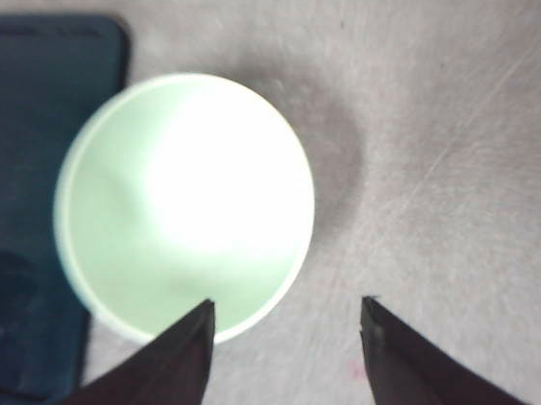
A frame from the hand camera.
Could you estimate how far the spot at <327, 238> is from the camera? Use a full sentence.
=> Measured from the camera, the spot at <327, 238> is 25.5 cm away.
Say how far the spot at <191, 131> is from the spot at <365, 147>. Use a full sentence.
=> The direct distance between the spot at <191, 131> and the spot at <365, 147> works out to 10.7 cm.
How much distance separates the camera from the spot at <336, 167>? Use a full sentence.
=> From the viewpoint of this photo, the spot at <336, 167> is 25.7 cm away.
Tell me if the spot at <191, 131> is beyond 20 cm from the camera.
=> yep
